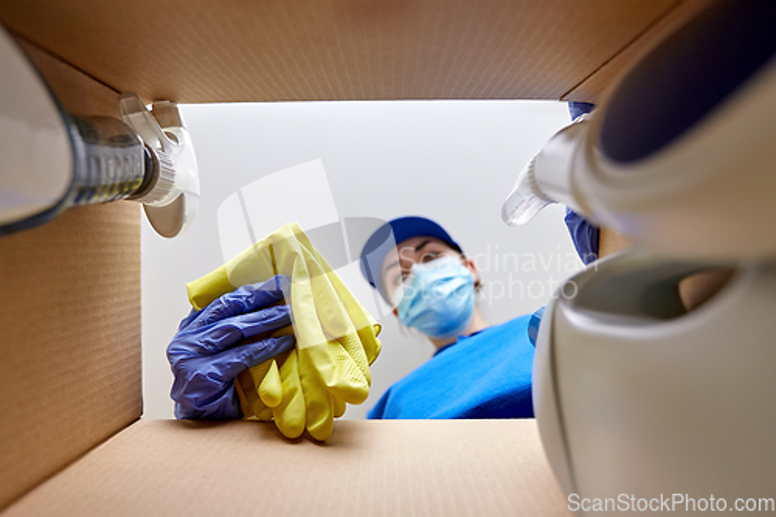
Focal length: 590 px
Q: Does the yellow rubber glove at (315, 331) fit in 0.062m of space side to side? Format: JSON
A: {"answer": false}
Q: Which is closest to the camera between the blue face mask at (438, 298) and the blue rubber glove at (219, 350)? Format: JSON
A: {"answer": "blue rubber glove"}
Q: Need depth of the yellow rubber glove at (315, 331) from the camera. (in metres) Format: JSON
A: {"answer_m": 0.502}
